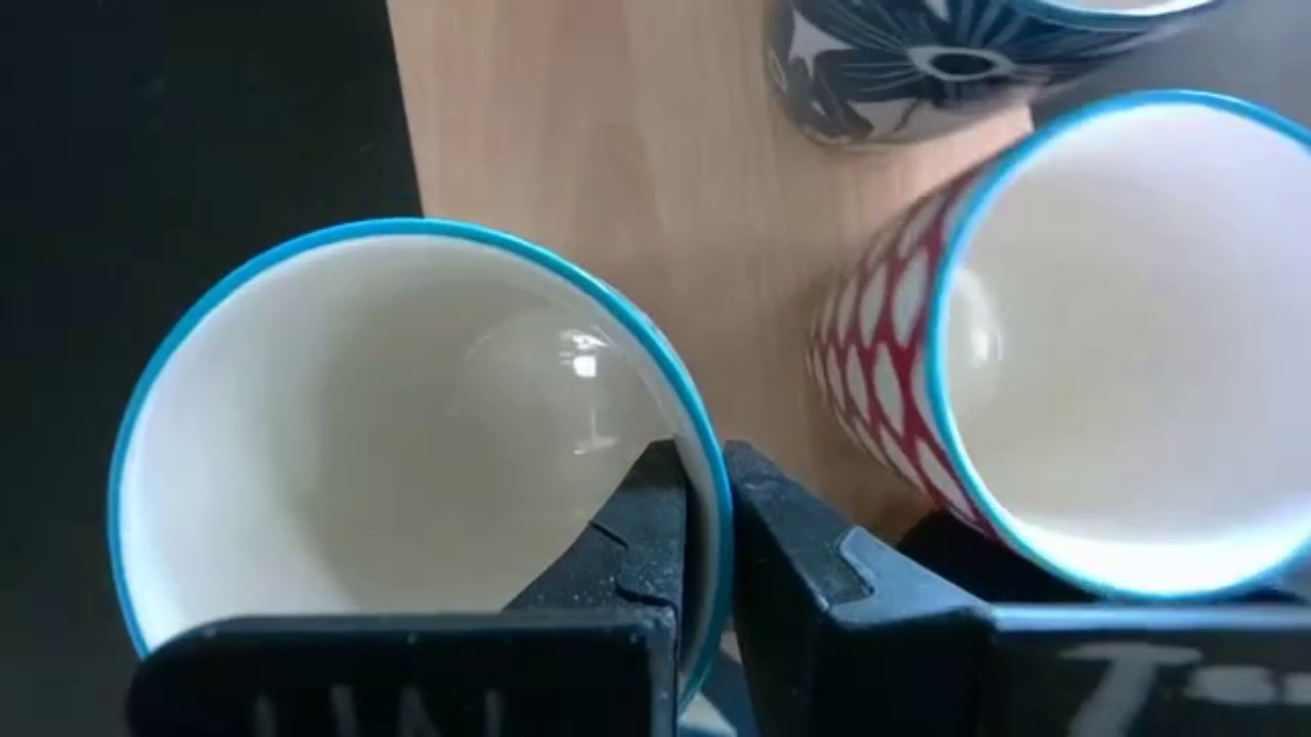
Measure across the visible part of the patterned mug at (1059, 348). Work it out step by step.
Real size ≈ 7.5 cm
Edges: (1059, 121), (1059, 574)
Apparent size = 574 − 121 = 453 px
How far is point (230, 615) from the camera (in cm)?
10.5
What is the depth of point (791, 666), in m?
0.068
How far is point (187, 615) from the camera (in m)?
0.101
